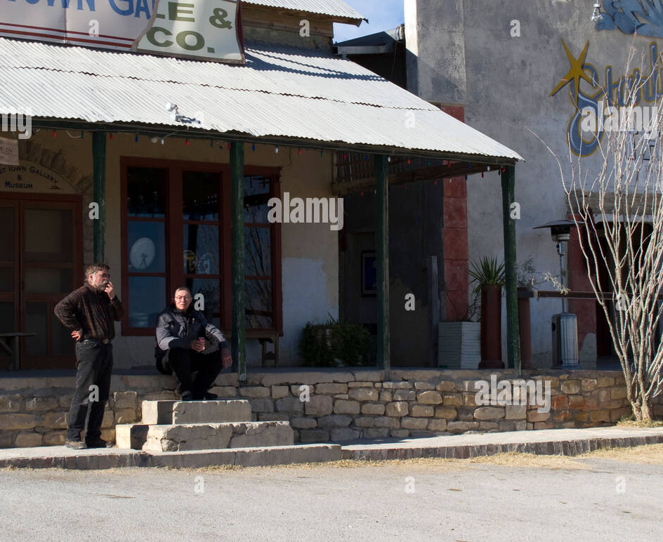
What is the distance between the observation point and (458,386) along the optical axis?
11.8 m

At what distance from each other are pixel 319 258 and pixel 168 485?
634 centimetres

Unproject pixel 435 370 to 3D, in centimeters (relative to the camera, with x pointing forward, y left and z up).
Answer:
(1169, -108, -104)

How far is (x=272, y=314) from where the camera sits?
13308 mm

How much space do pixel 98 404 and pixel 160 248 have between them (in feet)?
12.4

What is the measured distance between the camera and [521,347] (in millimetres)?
13002

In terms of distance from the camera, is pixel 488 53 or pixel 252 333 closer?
pixel 252 333

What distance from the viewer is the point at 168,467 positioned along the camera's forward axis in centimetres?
868

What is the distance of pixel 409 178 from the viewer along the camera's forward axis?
1339 cm

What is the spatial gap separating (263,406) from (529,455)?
100.0 inches

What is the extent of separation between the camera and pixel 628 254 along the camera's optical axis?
41.9 feet

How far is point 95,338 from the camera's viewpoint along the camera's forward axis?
9129 millimetres

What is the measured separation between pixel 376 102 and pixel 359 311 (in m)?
4.21

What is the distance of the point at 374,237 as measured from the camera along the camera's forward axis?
15316mm

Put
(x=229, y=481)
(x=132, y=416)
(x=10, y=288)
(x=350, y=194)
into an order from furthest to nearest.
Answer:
1. (x=350, y=194)
2. (x=10, y=288)
3. (x=132, y=416)
4. (x=229, y=481)

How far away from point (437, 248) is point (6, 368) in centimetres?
560

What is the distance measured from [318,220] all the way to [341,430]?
355 cm

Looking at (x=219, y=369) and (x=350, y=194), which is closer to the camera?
(x=219, y=369)

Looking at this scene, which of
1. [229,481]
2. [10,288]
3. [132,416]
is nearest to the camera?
[229,481]

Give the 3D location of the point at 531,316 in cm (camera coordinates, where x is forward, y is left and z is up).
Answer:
(1488, -265, -61)

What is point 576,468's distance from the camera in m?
9.77

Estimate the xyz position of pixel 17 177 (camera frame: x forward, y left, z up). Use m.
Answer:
(11.95, 3.40, 1.01)

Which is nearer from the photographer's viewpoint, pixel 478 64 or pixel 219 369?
pixel 219 369
